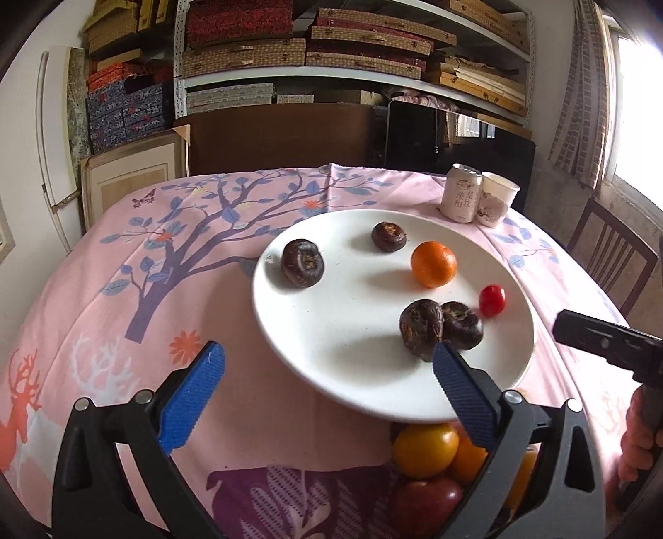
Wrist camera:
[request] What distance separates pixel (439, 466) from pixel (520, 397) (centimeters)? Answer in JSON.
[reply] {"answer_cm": 7}
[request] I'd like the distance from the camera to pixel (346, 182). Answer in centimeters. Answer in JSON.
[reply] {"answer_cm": 47}
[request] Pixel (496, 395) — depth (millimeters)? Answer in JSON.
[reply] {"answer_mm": 65}
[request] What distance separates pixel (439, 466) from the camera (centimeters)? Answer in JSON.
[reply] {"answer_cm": 10}
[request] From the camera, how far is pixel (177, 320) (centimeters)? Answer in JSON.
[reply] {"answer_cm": 20}
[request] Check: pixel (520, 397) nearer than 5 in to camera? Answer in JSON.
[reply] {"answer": true}
